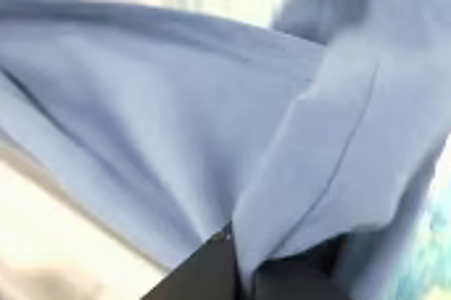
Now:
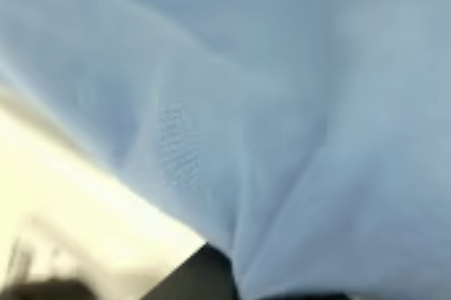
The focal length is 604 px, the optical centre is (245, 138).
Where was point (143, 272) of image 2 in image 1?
[41, 277]
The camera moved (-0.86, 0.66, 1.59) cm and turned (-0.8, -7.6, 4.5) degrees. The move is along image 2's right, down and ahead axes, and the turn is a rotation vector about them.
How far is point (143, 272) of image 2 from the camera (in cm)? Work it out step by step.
Same point in image 1: (41, 277)
Lens distortion: small
Without the rotation = (41, 277) rotated by (0.8, 7.6, -4.5) degrees = (138, 276)
Parallax in x = 138 − 143 = -5 px, too small to triangulate
Depth ≈ 64.9 cm
